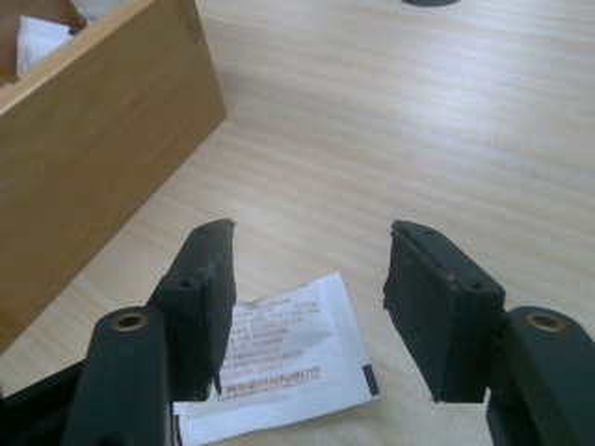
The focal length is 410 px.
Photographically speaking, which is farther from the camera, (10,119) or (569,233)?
(569,233)

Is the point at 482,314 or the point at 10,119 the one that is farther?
the point at 10,119

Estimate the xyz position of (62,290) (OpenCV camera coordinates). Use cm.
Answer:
(-10.1, 2.9, 16.8)

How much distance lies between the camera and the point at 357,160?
19.7 centimetres

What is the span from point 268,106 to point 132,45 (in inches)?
3.41

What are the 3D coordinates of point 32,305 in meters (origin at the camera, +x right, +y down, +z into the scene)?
(-0.107, 0.034, 0.157)

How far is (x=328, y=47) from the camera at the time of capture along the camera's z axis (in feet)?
0.828

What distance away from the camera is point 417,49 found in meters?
0.243

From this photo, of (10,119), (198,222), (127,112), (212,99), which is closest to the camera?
(10,119)

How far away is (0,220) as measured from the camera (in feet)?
0.436

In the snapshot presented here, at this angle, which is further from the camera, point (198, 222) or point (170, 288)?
point (198, 222)

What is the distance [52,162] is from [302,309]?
0.106 m

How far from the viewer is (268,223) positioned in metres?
0.180

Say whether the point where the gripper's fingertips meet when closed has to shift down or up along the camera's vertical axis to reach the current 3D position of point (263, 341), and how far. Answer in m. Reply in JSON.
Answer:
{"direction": "down", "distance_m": 0.036}

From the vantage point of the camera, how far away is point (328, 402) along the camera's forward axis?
13.2 cm

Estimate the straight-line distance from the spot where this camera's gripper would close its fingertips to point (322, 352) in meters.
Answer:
0.049

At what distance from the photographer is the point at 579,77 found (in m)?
0.217

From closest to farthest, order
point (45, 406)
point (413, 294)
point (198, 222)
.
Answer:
point (45, 406) < point (413, 294) < point (198, 222)

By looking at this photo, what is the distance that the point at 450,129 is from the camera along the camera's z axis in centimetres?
20.3

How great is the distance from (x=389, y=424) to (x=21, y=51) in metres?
0.221

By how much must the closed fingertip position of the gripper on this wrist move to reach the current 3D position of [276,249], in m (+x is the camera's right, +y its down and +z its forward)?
(-0.012, 0.005, 0.059)

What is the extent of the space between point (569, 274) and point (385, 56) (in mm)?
154

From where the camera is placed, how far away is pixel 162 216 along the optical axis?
0.613 ft

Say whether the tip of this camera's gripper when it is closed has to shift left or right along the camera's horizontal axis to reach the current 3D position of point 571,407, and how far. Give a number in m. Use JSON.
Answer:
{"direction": "right", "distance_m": 0.031}

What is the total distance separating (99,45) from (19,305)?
104 millimetres

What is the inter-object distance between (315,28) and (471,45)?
0.096 meters

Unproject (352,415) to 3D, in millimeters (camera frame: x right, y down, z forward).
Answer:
(18, 64, 134)
